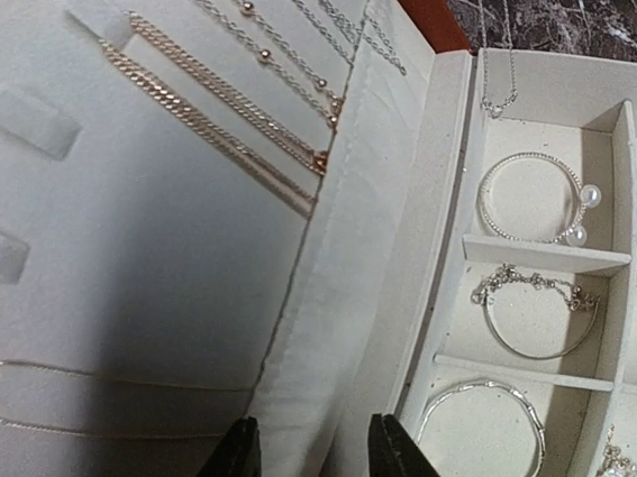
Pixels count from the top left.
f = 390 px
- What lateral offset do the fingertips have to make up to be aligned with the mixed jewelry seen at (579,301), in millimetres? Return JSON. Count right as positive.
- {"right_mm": 131}
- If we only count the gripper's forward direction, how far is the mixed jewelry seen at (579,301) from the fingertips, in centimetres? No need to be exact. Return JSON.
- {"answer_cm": 6}
